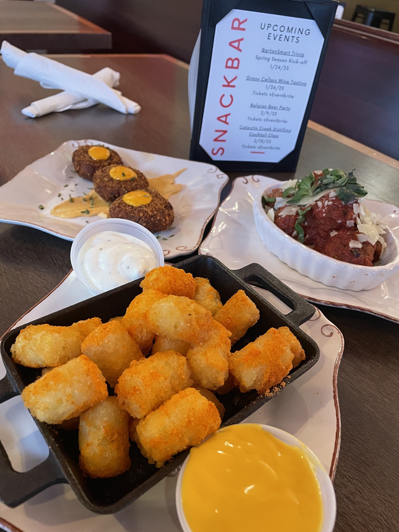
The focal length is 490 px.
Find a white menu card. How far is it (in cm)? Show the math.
Position in the image: (258, 85)
Edge pixels: (236, 160), (280, 15)
Size in pixels = sqrt((280 - 236)^2 + (160 - 15)^2) = 152 px
Real size ≈ 15.3 cm
Distance = focal length * real size / size in pixels = 490 * 15.3 / 152 = 49.3 cm
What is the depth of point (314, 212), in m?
0.415
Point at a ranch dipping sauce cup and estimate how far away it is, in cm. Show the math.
Position in the image: (114, 254)
Edge pixels: (71, 261), (160, 245)
Size in pixels = sqrt((160 - 71)^2 + (261 - 245)^2) = 90 px
Real size ≈ 6.9 cm
Distance = focal length * real size / size in pixels = 490 * 6.9 / 90 = 37.6 cm
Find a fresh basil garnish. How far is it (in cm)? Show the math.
Position in the image: (326, 183)
Edge pixels: (284, 190), (360, 185)
Size in pixels = sqrt((360 - 284)^2 + (190 - 185)^2) = 76 px
Real size ≈ 6.5 cm
Distance = focal length * real size / size in pixels = 490 * 6.5 / 76 = 41.9 cm
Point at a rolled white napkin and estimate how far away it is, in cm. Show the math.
Position in the image: (69, 98)
Edge pixels: (26, 115), (119, 77)
Size in pixels = sqrt((119 - 26)^2 + (115 - 77)^2) = 100 px
Real size ≈ 13.6 cm
Distance = focal length * real size / size in pixels = 490 * 13.6 / 100 = 66.6 cm
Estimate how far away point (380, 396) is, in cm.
33.8
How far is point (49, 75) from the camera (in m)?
0.666
